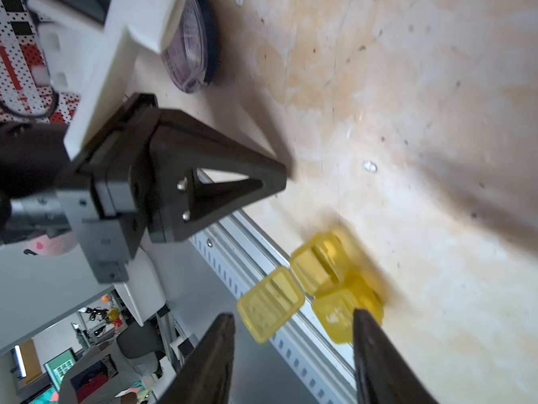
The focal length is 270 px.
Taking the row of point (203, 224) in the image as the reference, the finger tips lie below it.
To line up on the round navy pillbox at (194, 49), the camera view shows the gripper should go up.
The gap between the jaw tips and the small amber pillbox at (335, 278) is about 7.4 centimetres.
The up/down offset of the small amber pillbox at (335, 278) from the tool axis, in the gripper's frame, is 3.4 centimetres down.
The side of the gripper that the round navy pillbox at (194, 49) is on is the left.
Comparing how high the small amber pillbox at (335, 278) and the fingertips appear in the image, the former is higher.
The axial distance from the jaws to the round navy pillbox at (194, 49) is 14.0 centimetres.
